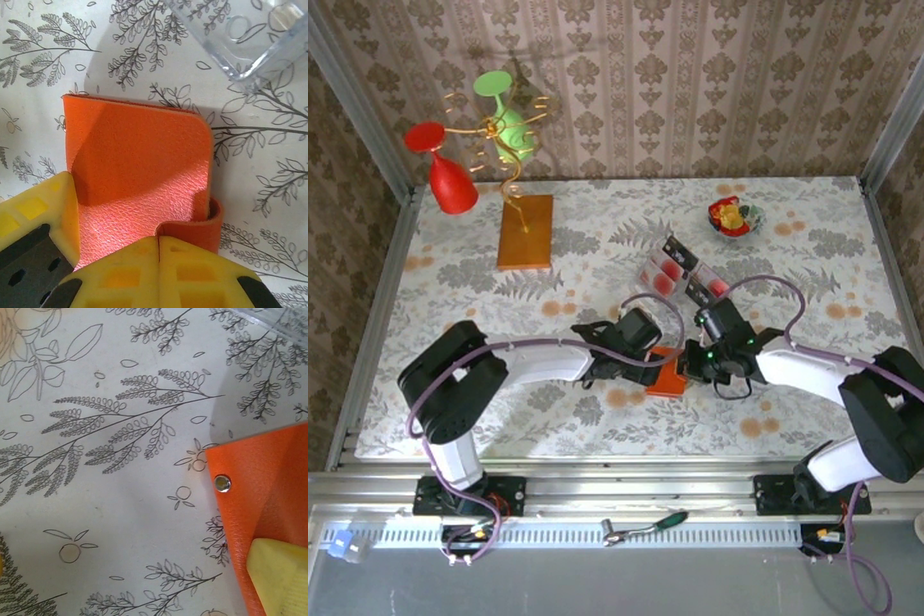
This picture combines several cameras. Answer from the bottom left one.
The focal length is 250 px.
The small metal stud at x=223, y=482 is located 4.6 cm from the end effector's fingertips.
